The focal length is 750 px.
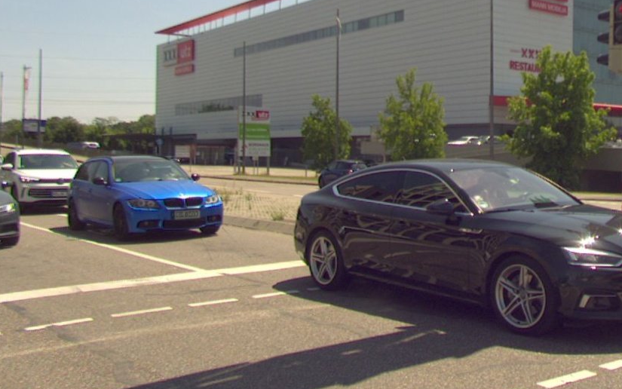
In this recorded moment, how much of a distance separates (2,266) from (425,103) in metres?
41.9

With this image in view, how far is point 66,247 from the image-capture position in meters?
13.4

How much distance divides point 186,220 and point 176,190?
0.59 m

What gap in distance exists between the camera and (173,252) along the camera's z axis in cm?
1234

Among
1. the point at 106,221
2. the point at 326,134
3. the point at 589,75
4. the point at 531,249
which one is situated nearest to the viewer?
the point at 531,249

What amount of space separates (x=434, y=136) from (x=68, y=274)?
143 feet

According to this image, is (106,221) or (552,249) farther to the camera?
(106,221)

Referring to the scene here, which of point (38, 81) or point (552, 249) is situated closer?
point (552, 249)

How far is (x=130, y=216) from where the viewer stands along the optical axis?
13.7m

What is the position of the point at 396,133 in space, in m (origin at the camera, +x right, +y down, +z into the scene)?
(5.92, -3.99, 50.72)

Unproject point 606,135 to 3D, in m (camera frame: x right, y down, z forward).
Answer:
(16.32, -3.15, 39.45)

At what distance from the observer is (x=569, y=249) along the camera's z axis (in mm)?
5722

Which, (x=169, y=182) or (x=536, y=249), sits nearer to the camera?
(x=536, y=249)

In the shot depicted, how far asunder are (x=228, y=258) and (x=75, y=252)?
2913 mm

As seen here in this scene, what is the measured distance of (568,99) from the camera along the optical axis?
1528 inches

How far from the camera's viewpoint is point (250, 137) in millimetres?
67668

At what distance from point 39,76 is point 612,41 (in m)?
76.8

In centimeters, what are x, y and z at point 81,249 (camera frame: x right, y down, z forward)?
(-356, 82, 1309)

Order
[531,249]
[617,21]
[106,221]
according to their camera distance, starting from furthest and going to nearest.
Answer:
[106,221] → [617,21] → [531,249]

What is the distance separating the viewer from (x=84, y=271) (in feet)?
34.3

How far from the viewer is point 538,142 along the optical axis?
37.8 meters

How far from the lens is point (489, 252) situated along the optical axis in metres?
6.47

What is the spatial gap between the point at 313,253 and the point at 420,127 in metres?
41.3
